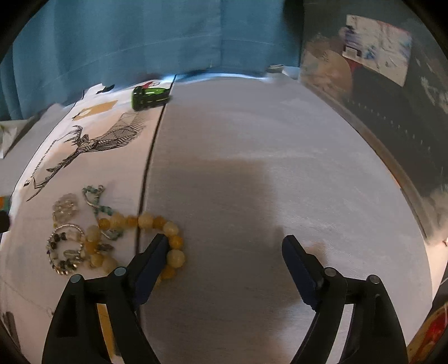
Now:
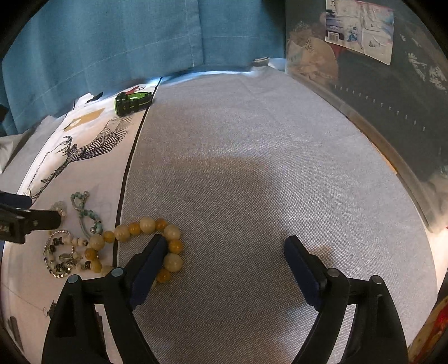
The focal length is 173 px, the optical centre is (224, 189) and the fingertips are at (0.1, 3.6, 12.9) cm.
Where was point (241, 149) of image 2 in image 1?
[253, 154]
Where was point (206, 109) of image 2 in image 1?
[222, 111]
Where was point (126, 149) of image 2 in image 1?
[145, 145]
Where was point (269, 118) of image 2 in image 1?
[282, 125]
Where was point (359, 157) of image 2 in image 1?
[365, 169]
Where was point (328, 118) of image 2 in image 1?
[338, 131]
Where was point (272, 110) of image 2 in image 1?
[284, 118]
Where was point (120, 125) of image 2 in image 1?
[136, 119]
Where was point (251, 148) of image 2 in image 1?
[261, 153]
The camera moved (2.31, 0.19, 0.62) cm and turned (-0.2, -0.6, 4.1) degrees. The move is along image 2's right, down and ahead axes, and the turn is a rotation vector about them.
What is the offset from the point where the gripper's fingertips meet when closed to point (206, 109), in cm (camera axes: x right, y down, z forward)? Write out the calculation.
In image 1: (222, 111)
Lens distortion: too large to triangulate
Estimated depth ≈ 24.8 cm
Right of the camera ≈ -2.9 cm
Down from the camera ≈ -12.5 cm
From the fingertips = (right, down, depth) - fingertips = (-2.9, -12.5, 24.8) - (0.1, 3.6, 12.9) = (-3.0, -16.1, 11.9) cm
Between the fingers? no
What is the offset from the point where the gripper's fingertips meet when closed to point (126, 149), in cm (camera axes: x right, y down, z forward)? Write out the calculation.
In image 1: (145, 145)
Lens distortion: too large to triangulate
Estimated depth ≈ 19.1 cm
Right of the camera ≈ -12.6 cm
Down from the camera ≈ -5.1 cm
From the fingertips = (right, down, depth) - fingertips = (-12.6, -5.1, 19.1) - (0.1, 3.6, 12.9) = (-12.7, -8.7, 6.2) cm
Between the fingers? no
